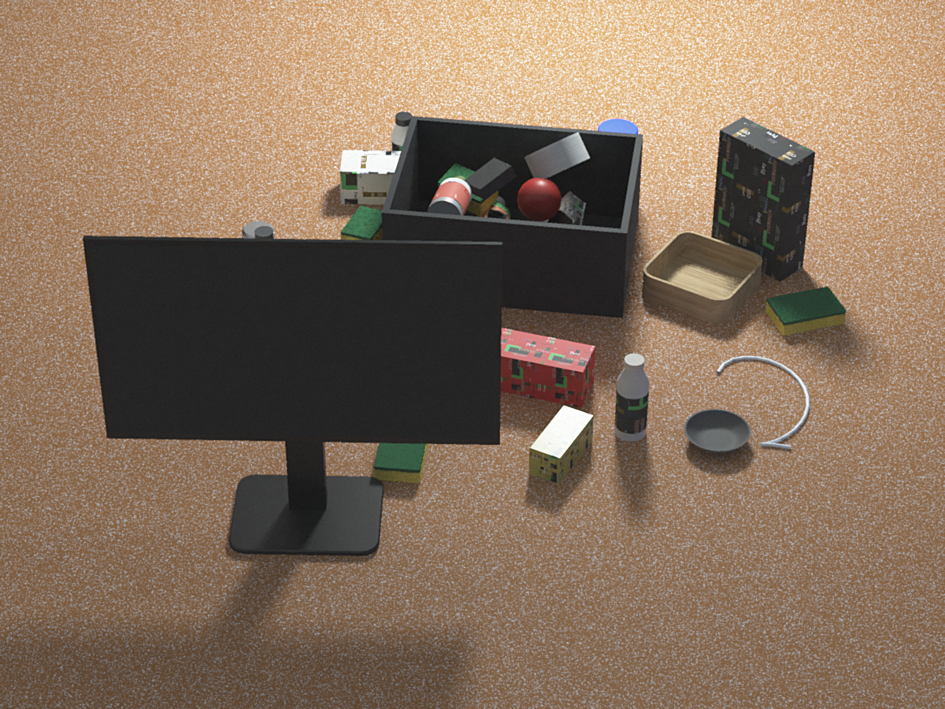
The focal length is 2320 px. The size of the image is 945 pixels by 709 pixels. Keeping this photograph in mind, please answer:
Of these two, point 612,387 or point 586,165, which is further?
point 586,165

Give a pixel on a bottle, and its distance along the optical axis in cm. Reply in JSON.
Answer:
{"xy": [451, 197], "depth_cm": 383.1}

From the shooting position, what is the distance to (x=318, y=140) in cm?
426.1

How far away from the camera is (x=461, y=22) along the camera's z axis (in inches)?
181.38

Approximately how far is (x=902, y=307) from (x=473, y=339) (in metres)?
0.954

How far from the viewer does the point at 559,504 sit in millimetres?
3465

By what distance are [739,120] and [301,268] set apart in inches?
40.44

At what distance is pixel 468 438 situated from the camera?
10.943 feet

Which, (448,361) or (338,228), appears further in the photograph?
(338,228)

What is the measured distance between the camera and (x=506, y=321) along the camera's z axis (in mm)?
3826

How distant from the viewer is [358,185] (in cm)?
407.1

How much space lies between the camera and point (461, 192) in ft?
12.674

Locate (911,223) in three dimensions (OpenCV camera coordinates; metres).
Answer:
(0.766, -0.229, 4.054)

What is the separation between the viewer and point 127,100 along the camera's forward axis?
14.339ft

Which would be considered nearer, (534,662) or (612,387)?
(534,662)

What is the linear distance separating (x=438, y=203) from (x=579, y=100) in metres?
0.654

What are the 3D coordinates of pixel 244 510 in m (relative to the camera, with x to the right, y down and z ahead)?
(-0.337, 0.231, 3.436)

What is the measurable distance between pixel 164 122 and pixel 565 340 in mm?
1047
